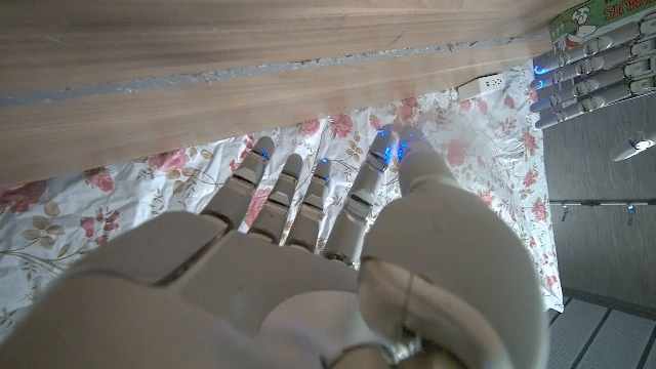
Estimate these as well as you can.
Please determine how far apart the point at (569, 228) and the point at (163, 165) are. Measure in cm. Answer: 227.8 centimeters.
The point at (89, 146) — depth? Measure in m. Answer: 0.281 meters.
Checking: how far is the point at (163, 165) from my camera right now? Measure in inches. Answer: 16.4 inches.
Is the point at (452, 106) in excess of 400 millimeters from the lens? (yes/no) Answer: Yes.
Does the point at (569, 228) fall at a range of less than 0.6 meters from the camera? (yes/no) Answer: No.
